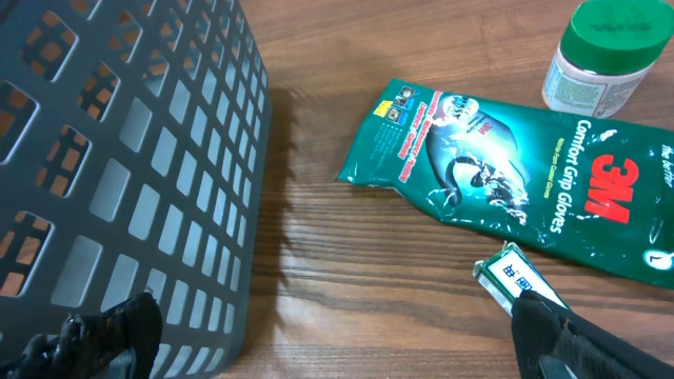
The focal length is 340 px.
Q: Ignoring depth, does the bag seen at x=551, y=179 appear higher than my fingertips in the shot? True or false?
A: true
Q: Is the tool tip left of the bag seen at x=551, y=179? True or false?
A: true
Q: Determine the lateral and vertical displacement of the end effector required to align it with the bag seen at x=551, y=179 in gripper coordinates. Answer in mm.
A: right 172 millimetres, down 41 millimetres
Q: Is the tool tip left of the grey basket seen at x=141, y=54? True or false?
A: false
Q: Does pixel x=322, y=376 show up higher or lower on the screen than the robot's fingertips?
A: lower
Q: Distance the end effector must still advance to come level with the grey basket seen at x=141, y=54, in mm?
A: approx. 112 millimetres
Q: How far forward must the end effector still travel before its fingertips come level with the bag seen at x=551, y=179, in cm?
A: approx. 18.0 centimetres
